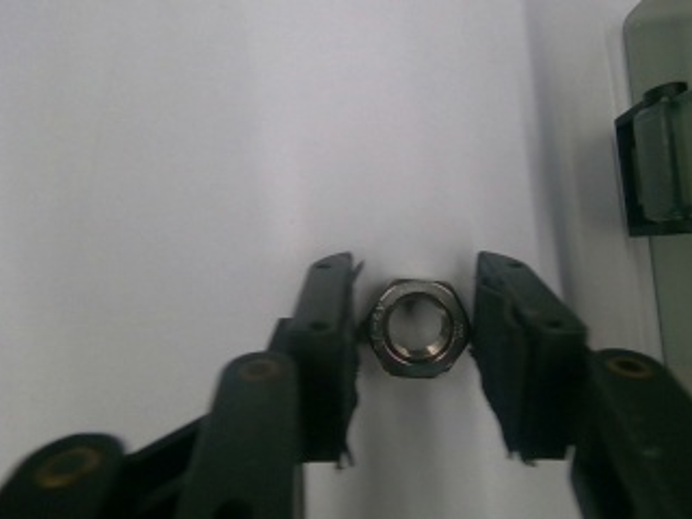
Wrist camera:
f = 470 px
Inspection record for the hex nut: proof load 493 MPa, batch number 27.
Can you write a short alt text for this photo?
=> A metal hex nut sits between the two dark fingers of a gripper, over a plain pale surface.
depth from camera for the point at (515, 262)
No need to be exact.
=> About 0.09 metres from the camera.
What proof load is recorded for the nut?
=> 493 MPa
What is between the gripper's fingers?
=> A metal hex nut
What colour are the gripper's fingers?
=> The gripper's fingers are black.
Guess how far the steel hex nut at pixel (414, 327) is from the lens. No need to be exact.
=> About 0.11 metres from the camera.
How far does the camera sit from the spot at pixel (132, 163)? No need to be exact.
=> Maybe 0.11 metres.
